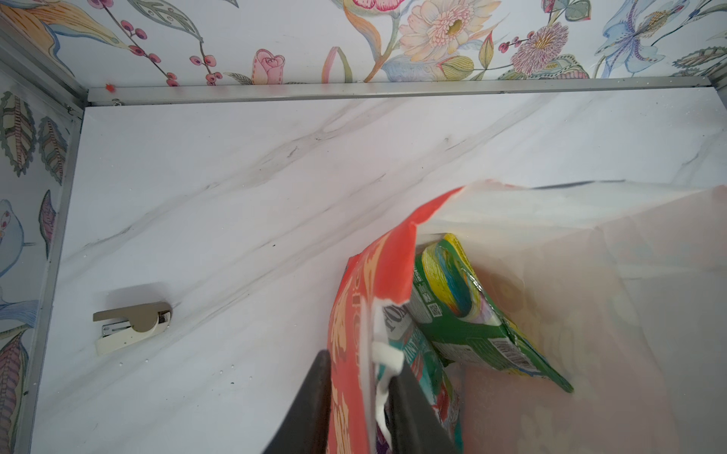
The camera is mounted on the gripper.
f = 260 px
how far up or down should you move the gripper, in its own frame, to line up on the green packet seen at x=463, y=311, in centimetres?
It's 5.0 centimetres down in the gripper's frame.
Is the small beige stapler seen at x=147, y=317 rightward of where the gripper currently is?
No
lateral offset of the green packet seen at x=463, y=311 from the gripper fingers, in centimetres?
Something like 7.5 centimetres right.
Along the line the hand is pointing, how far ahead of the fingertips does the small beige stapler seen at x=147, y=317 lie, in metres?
0.130 metres more.
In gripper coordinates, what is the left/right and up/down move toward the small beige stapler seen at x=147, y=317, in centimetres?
It's 21.8 centimetres left and 11.3 centimetres down.
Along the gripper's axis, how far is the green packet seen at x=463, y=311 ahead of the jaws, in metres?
Around 0.075 metres to go.
